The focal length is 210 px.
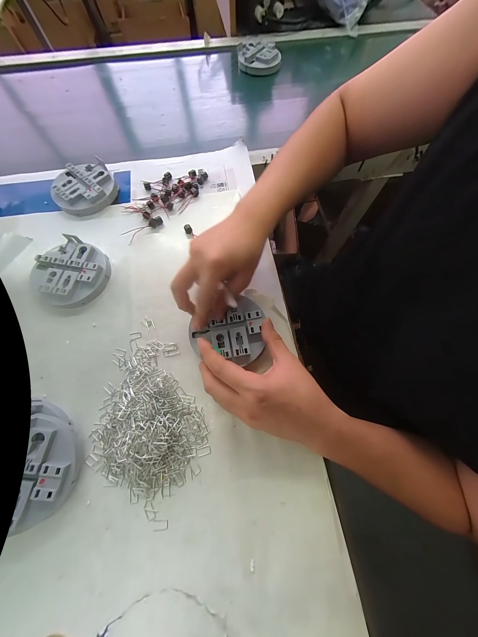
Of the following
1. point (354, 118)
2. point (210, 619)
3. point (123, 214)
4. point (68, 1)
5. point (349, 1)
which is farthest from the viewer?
point (68, 1)

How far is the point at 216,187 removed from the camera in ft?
1.25

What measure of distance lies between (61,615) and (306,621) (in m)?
0.23

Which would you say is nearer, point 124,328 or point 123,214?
point 124,328

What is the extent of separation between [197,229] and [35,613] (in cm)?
46.5

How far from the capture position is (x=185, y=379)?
27.3cm

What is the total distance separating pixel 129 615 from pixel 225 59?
1.03 metres

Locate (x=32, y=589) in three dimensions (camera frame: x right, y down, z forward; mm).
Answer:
(-201, 264, 206)

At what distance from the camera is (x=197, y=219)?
354 mm

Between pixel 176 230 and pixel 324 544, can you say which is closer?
pixel 324 544

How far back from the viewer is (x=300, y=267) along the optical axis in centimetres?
52.9

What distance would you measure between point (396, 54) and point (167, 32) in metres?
2.20

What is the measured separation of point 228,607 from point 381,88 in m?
0.58

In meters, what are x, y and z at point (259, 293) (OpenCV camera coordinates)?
(0.030, -0.037, 0.310)

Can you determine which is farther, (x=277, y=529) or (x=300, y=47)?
(x=300, y=47)

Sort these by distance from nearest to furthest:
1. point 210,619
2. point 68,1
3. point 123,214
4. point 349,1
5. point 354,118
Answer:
point 210,619
point 354,118
point 123,214
point 349,1
point 68,1

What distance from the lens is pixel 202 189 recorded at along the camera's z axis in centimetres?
37.9

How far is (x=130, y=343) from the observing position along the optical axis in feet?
0.94

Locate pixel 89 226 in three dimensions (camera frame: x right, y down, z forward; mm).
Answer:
(-250, -154, 353)

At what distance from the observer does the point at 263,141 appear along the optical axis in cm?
82.9

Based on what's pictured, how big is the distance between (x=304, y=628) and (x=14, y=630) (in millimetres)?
270

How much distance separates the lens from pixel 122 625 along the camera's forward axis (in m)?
0.20

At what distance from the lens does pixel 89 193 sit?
1.131ft
